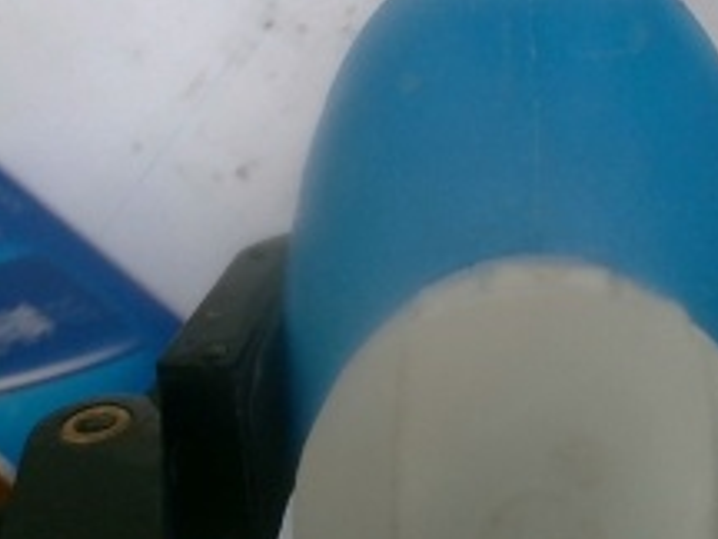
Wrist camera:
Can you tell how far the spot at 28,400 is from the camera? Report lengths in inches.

10.6 inches

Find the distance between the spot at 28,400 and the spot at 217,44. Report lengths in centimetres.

19.6 centimetres

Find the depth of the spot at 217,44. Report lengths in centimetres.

37.2 centimetres

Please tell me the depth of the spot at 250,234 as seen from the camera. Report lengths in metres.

0.384 metres

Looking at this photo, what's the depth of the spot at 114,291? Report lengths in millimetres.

375 millimetres

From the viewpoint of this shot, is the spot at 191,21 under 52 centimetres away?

yes

